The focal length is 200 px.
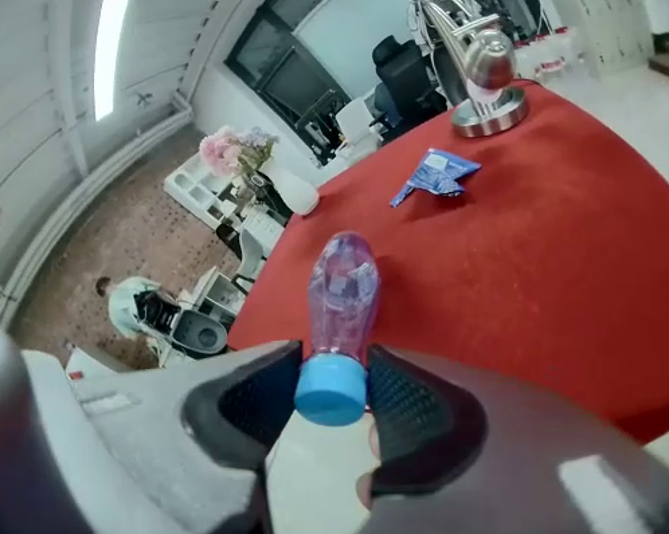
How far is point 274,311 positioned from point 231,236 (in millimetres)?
2581

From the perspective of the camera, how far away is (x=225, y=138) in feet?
1.300

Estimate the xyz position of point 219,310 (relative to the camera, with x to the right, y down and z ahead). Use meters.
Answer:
(-1.471, 0.586, 2.407)

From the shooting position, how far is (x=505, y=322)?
5.16 inches

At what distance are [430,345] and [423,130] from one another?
48.6 centimetres

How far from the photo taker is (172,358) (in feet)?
5.361

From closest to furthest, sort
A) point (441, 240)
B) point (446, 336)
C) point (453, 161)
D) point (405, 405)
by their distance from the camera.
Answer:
point (405, 405) → point (446, 336) → point (441, 240) → point (453, 161)

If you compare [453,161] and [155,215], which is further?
[155,215]

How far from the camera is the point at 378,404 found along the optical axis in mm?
92

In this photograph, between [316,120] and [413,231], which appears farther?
[316,120]

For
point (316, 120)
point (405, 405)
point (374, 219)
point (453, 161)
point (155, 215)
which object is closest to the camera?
point (405, 405)

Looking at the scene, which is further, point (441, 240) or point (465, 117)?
point (465, 117)

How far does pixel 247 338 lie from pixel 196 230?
2779 millimetres

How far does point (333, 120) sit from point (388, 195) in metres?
2.871

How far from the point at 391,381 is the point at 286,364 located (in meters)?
0.048

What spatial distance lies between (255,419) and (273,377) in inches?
0.73

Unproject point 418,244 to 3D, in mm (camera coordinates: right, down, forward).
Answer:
(105, -26, 242)

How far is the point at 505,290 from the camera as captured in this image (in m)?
0.142

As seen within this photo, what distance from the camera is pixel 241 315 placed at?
526mm

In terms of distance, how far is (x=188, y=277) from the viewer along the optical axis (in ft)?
7.730

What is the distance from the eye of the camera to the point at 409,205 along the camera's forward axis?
0.297m

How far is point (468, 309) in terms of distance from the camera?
0.525 ft

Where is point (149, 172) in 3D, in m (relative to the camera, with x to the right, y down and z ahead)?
(-2.593, -1.255, 2.047)
